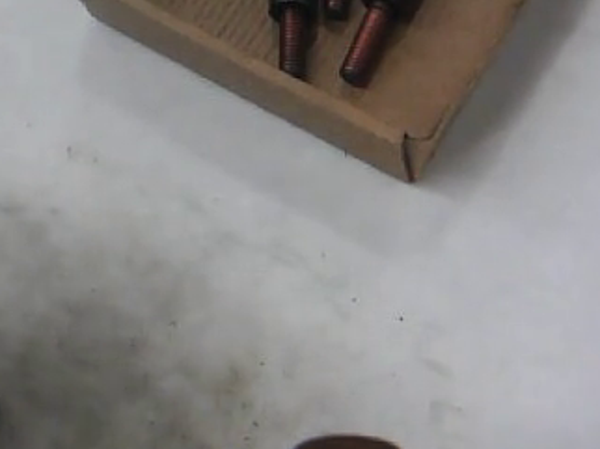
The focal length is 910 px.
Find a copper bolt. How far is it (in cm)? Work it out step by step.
Position in the image: (368, 47)
Edge pixels: (351, 84), (386, 6)
Span in pixels = sqrt((386 - 351)^2 + (84 - 6)^2) = 85 px
Physical span ≈ 3.2 cm
Distance = focal length * physical span / span in pixels = 910 * 3.2 / 85 = 34.3 cm
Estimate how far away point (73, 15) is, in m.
0.368
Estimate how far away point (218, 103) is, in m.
0.353
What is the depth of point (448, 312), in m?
0.326
